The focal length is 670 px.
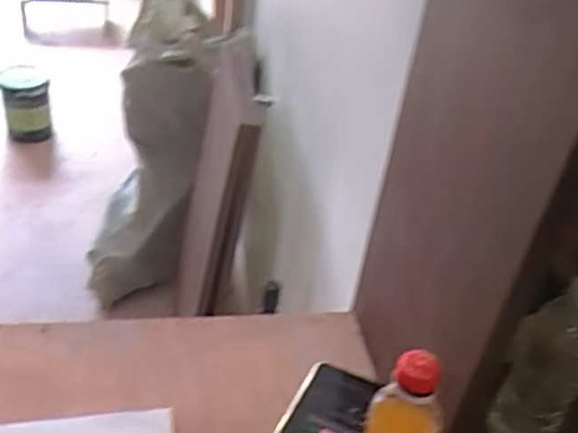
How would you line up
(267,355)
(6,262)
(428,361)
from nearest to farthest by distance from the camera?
(428,361) → (267,355) → (6,262)

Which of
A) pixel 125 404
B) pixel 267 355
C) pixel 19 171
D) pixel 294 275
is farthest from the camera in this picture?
pixel 19 171

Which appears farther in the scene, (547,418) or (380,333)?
(380,333)

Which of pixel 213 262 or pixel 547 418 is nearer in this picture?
pixel 547 418

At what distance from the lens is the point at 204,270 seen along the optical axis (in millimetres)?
1730

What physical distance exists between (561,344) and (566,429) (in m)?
0.15

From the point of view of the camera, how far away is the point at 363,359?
0.73m

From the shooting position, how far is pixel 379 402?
1.657 ft

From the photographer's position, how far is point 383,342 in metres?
0.72

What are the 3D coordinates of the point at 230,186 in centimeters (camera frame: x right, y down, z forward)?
(-14.2, -7.3, 161.6)

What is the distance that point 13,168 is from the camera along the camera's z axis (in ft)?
7.38

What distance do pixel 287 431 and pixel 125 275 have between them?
1222mm

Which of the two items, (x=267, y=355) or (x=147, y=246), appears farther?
(x=147, y=246)

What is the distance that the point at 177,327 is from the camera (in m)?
0.72

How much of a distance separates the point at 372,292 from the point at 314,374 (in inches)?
4.31

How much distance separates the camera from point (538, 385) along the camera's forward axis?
0.53 m

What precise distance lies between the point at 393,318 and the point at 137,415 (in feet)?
0.92

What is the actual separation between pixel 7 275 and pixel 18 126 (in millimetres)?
734

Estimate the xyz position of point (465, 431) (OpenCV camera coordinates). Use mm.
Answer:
(154, 189, 589)

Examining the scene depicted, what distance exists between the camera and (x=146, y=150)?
1.76 m

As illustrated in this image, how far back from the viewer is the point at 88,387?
0.65 metres

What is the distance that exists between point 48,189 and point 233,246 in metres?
0.73

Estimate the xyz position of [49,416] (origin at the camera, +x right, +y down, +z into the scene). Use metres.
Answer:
(-0.219, 0.183, 0.608)
